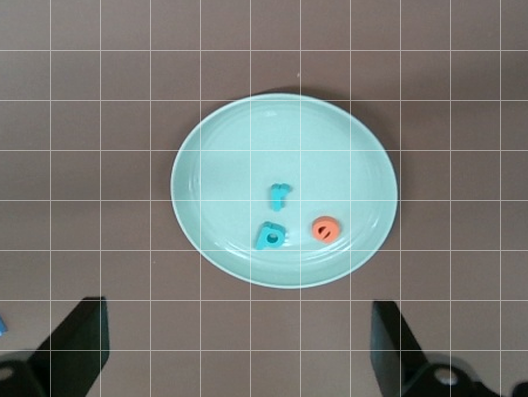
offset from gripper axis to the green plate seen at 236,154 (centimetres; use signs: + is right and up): (-2.0, +2.4)
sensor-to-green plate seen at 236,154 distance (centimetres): 40.2
